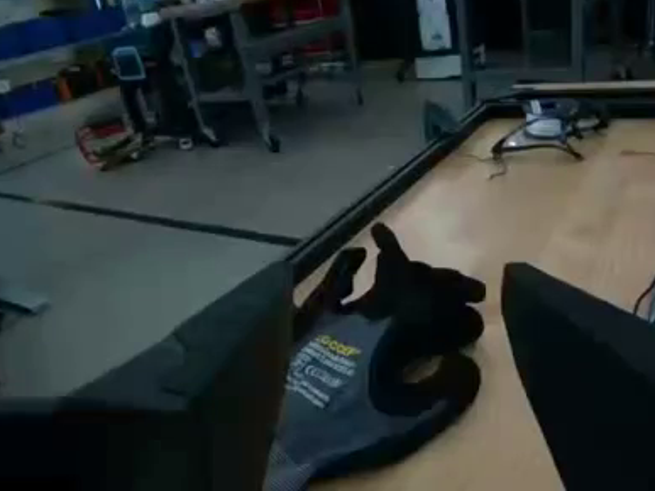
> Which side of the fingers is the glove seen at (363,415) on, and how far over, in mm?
left 6 mm
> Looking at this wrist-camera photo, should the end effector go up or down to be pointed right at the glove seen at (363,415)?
down
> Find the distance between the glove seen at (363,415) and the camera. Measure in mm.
roughly 287 mm
